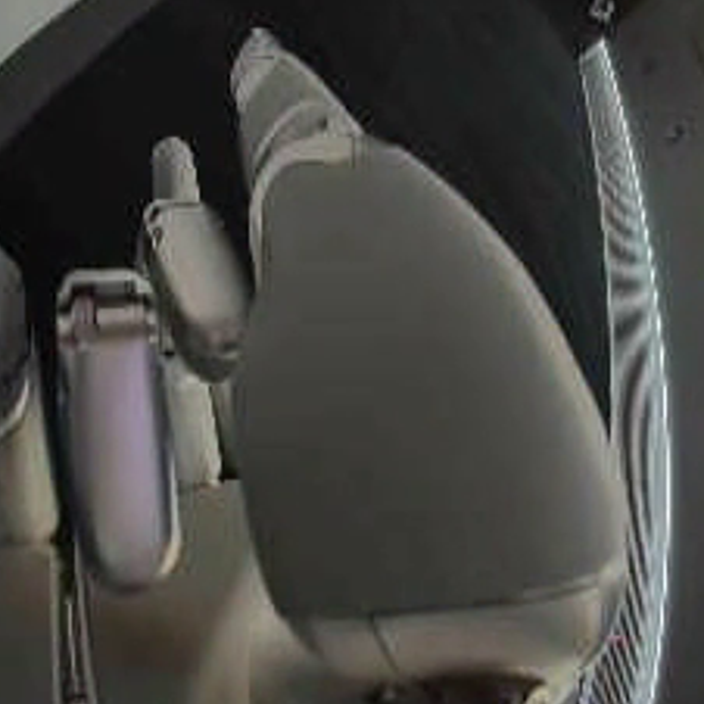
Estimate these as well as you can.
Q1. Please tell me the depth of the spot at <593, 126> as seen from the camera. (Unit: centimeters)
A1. 195.3 cm.

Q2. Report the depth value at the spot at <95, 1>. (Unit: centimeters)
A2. 22.2 cm.

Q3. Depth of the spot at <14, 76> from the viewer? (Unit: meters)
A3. 0.188 m.

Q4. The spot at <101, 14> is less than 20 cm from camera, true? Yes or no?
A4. No.

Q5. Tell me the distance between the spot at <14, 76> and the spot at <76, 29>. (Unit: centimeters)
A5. 6.2 cm.

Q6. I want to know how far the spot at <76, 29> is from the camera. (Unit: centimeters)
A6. 22.3 cm.

